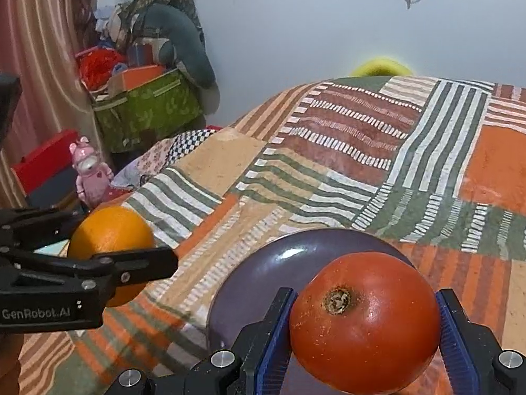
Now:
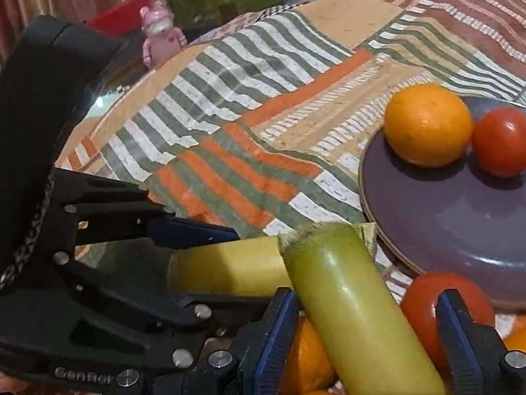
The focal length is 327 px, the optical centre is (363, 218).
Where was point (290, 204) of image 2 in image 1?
[167, 351]
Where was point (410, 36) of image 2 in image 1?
[268, 172]
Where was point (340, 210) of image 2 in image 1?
[197, 353]
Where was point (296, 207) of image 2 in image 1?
[171, 353]
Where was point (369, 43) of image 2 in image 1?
[236, 186]
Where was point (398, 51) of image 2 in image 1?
[258, 190]
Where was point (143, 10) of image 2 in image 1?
[72, 146]
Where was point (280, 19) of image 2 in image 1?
[163, 178]
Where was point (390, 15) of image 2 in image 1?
[255, 151]
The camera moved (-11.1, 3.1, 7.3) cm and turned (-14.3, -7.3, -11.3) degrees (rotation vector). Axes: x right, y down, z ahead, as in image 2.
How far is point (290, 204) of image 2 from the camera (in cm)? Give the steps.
Same point in image 1: (167, 351)
Lens distortion: too large to triangulate
Depth ≈ 20.6 cm
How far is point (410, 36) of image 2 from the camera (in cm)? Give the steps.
Same point in image 1: (268, 172)
Lens distortion: too large to triangulate
Depth ≈ 35.4 cm
